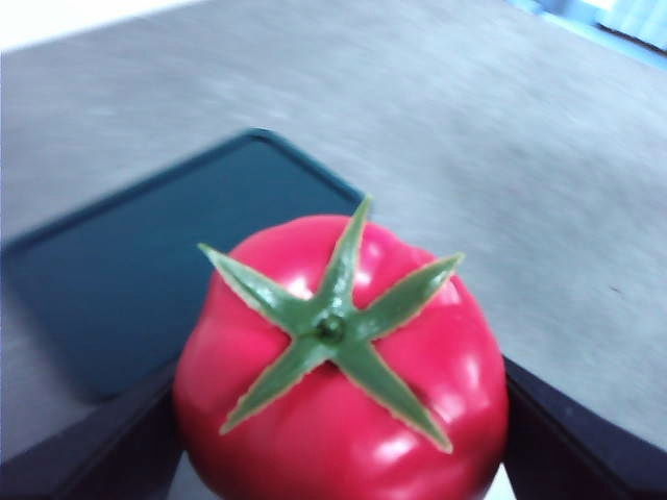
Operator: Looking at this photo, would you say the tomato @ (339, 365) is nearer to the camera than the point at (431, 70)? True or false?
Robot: true
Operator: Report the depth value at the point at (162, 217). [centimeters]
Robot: 40.1 cm
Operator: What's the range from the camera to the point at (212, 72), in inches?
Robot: 22.4 in
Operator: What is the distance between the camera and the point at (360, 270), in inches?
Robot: 4.3 in
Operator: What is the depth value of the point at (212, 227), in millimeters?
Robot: 400 mm
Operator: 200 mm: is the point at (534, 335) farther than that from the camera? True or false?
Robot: true
